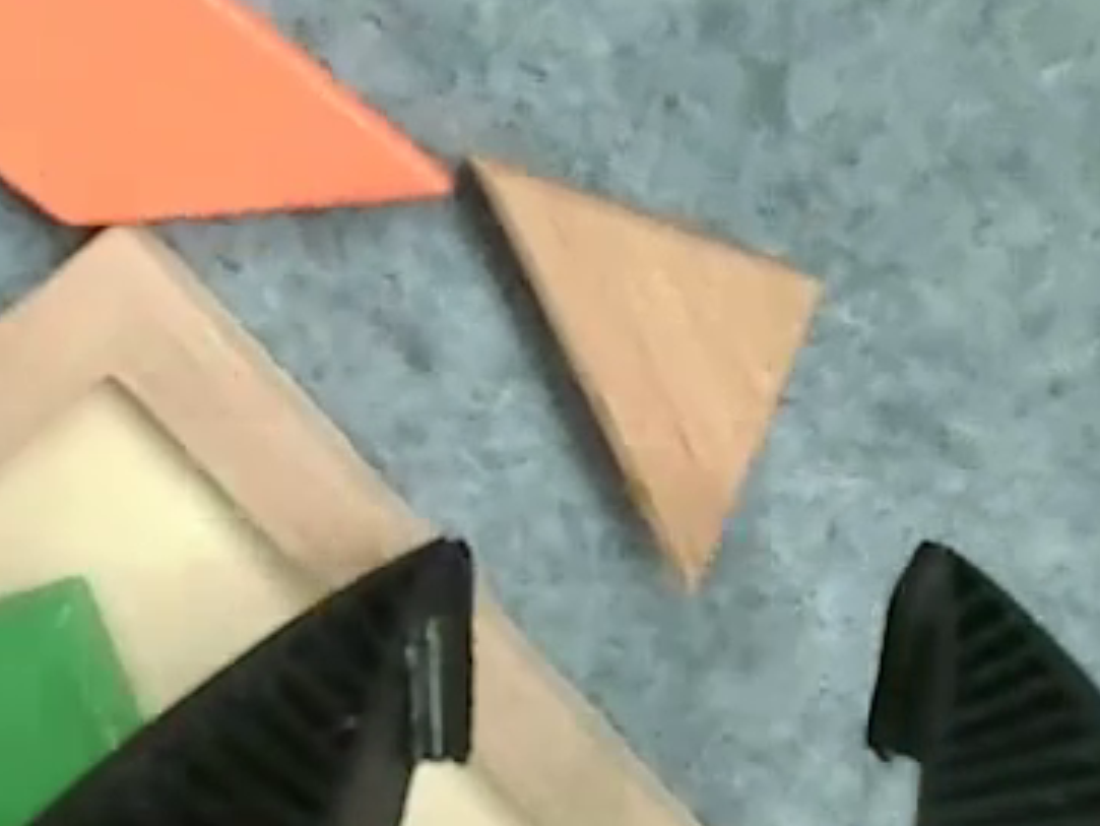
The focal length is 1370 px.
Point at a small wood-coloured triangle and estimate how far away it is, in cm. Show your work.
Pixel: (665, 339)
Edge pixels: (574, 376), (789, 268)
Apparent size = √((789 - 574)² + (376 - 268)²) = 241 px
Real size ≈ 2.4 cm
Depth = focal length · real size / apparent size = 1370 · 2.4 / 241 = 13.6 cm
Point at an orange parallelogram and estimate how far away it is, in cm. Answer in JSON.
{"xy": [13, 4], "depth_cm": 11.9}
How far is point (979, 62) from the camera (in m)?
0.137
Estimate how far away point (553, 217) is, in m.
0.130
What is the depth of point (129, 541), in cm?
13.4
